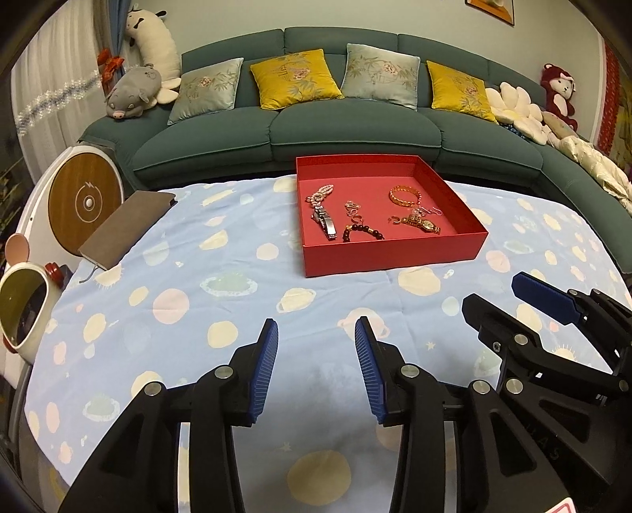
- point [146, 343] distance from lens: 221 mm
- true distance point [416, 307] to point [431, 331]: 32 mm
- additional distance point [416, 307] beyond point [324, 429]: 79 mm
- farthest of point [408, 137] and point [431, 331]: point [408, 137]
